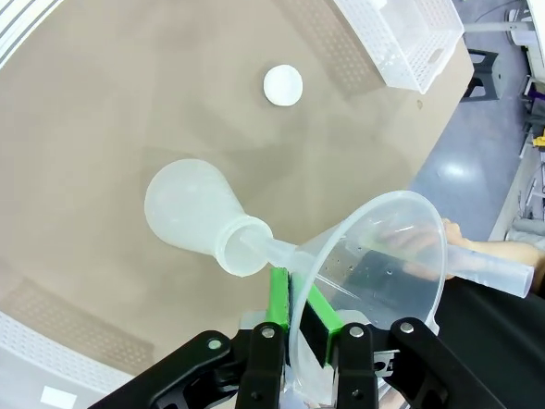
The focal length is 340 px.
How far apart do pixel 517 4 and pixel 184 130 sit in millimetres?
4109

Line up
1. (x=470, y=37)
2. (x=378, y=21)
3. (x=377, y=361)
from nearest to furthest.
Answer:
(x=377, y=361) → (x=378, y=21) → (x=470, y=37)

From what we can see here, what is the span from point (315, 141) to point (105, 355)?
0.415 meters

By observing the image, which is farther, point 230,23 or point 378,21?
point 378,21

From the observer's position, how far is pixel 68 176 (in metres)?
0.313

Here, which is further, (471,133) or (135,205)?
(471,133)

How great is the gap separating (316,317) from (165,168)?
29.8 cm

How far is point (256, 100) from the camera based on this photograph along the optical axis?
410 millimetres

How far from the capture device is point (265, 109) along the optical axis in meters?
0.418

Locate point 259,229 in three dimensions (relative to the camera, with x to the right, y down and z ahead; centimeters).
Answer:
(-1.0, 2.0, 25.7)

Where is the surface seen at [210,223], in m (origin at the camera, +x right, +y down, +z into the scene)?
(-0.050, 0.015, 0.265)

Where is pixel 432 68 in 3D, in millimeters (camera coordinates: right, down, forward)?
(261, -224, 475)

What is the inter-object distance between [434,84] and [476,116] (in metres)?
2.296

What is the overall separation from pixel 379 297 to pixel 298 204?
0.974 feet

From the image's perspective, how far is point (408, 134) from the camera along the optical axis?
1.890 ft

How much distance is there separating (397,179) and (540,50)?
1.194 m

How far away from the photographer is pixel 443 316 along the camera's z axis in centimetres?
45.8

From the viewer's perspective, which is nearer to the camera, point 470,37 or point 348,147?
point 348,147

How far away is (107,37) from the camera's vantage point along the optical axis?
0.300 meters

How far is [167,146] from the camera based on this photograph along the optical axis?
36.6 centimetres

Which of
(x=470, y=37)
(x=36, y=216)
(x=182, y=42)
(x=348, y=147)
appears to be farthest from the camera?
(x=470, y=37)

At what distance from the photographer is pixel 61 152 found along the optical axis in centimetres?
30.4

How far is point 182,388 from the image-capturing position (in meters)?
0.085
